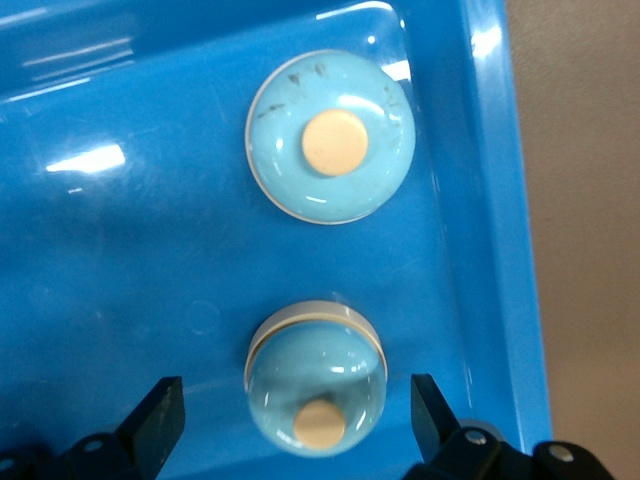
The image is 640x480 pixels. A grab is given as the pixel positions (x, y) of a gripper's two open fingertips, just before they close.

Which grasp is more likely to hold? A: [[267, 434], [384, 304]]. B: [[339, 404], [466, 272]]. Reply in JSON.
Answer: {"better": "A", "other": "finger_hits_object"}

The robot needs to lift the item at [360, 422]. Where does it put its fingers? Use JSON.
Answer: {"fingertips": [[219, 372], [406, 358]]}

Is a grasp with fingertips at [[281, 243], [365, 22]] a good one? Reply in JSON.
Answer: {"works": true}

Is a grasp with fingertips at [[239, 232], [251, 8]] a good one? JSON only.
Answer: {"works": false, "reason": "slips"}

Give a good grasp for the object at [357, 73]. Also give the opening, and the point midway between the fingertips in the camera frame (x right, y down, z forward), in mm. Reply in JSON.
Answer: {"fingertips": [[310, 243], [344, 25]], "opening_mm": 82, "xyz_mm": [2, -38, 148]}

